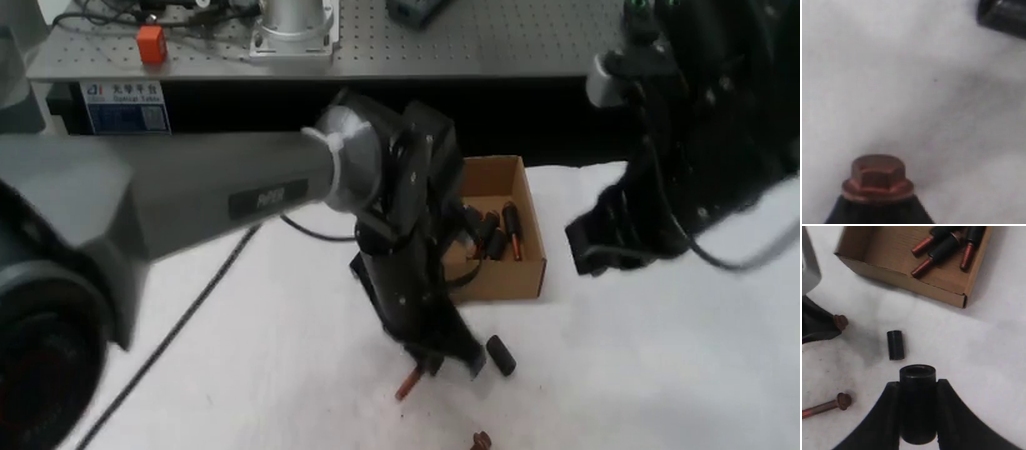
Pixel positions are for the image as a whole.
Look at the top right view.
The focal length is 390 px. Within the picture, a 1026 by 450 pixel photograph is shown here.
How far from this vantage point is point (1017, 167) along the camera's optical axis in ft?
0.494

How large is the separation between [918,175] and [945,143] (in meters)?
0.015

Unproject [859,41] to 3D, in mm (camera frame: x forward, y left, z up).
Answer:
(132, 18, 24)

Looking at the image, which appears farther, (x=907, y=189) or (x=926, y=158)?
(x=926, y=158)

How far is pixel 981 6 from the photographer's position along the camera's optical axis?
0.437ft

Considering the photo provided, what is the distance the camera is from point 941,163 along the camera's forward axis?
14.4cm

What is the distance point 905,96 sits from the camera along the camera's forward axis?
5.42 inches

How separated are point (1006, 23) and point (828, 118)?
0.212 ft

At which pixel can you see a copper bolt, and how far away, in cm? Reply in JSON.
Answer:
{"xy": [878, 179], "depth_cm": 11.3}

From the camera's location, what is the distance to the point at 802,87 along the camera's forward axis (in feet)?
0.424

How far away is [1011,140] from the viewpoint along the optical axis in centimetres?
14.9

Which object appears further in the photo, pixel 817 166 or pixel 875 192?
pixel 817 166

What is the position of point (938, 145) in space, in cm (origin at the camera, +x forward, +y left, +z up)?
(14.3, -0.9, -1.2)

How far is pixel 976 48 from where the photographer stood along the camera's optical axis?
0.464 ft

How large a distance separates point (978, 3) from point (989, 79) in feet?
0.087

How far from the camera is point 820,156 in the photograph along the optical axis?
13.3 cm

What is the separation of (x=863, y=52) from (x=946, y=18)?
0.031 meters

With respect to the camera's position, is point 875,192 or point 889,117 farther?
point 889,117
